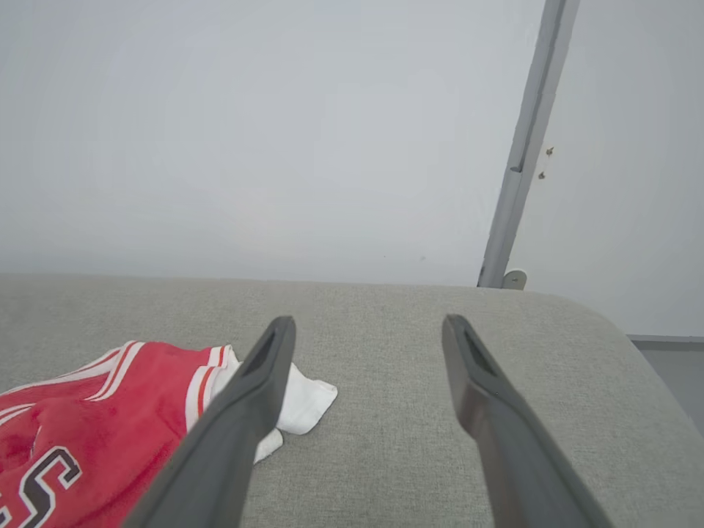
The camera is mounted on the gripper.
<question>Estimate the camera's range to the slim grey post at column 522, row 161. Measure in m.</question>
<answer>Approximately 0.580 meters.</answer>
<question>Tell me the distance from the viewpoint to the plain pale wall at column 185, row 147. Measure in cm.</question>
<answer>Approximately 51.3 centimeters.</answer>
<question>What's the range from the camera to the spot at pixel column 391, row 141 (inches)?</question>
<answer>Approximately 19.8 inches.</answer>
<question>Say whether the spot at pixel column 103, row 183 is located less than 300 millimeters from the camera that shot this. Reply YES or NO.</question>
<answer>NO.</answer>
